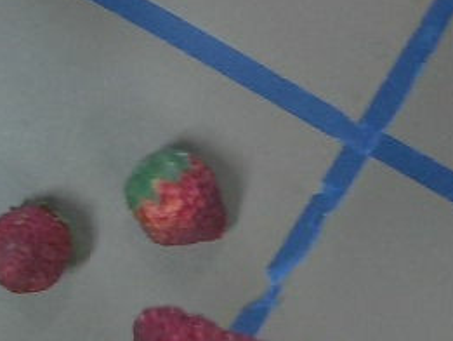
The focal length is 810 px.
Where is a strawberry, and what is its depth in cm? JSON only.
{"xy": [172, 195], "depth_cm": 26.5}
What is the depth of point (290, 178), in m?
0.289
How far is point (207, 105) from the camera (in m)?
0.286
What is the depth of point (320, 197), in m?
0.289
